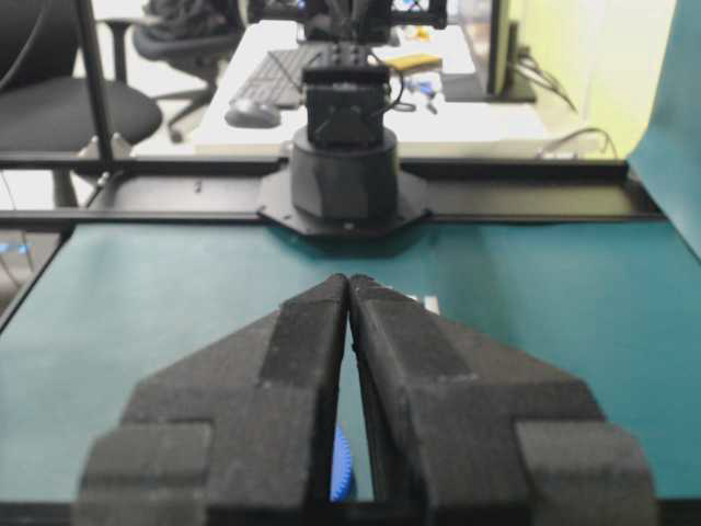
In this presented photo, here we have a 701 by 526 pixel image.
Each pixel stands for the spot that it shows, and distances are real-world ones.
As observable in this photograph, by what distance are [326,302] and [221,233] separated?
707mm

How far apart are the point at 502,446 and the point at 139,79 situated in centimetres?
337.4

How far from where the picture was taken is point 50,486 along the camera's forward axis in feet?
1.630

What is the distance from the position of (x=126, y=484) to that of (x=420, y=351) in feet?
0.154

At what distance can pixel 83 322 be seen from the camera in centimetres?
66.7

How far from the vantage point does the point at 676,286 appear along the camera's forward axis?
740mm

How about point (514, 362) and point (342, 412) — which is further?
point (342, 412)

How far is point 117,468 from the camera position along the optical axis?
7.8 centimetres

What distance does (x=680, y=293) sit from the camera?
28.71 inches

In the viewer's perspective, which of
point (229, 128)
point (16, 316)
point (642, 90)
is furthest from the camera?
point (229, 128)

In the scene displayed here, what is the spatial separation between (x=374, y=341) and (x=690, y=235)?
766mm

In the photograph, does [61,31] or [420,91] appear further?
[61,31]

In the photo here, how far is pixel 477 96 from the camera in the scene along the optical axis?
1295 mm

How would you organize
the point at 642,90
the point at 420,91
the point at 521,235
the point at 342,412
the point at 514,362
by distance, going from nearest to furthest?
the point at 514,362 → the point at 342,412 → the point at 521,235 → the point at 642,90 → the point at 420,91

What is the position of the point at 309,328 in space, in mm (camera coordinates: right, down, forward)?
(-6, 9, 118)

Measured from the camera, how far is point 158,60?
278.7 centimetres

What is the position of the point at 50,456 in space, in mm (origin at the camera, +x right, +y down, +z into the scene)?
(-216, 134, 521)

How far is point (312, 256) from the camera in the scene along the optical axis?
2.553 ft

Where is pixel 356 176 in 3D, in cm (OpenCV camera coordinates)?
(1.1, -10.4, 77.0)

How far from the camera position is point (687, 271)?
0.768 metres

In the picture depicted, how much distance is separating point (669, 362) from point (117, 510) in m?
0.639

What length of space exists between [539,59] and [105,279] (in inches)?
43.22

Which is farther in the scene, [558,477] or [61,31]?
[61,31]
